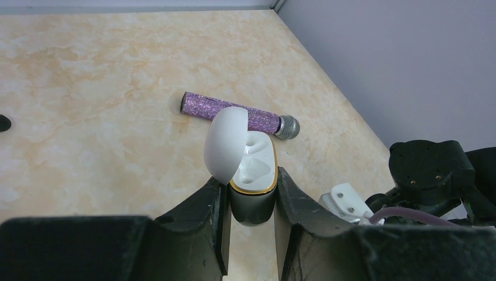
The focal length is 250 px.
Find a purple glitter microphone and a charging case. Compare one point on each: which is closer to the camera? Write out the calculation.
Purple glitter microphone: at (202, 106), depth ≈ 42.1 cm
Charging case: at (240, 158), depth ≈ 10.5 cm
Compare the depths: 10.5 < 42.1
Closer: charging case
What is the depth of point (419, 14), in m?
0.646
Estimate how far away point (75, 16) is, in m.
0.418
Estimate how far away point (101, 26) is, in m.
0.437
